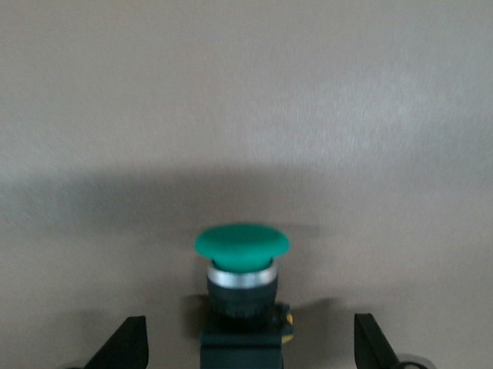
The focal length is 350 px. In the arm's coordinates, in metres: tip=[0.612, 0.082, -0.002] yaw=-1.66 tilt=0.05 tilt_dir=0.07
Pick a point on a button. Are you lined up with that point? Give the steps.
Button: at (242, 314)
Spot straight below the gripper: (251, 321)
Offset right in the picture: about -0.001 m
Offset up in the picture: about 0.013 m
Picture right, in the arm's axes = (cos(yaw), sin(yaw)) = (cos(-1.66), sin(-1.66)) = (-0.089, -0.996)
Picture up, in the arm's axes = (-sin(yaw), cos(yaw)) = (0.996, -0.089)
Move = offset right * picture right + offset up * picture up = -0.001 * (-0.089, -0.996) + 0.013 * (0.996, -0.089) = (0.013, 0.000) m
Goal = tip + move = (0.612, 0.082) + (0.013, 0.000) = (0.625, 0.082) m
Distance to move = sqrt(0.013^2 + 0.000^2) = 0.013 m
Lined up (within 0.02 m)? 0.013 < 0.02, so yes
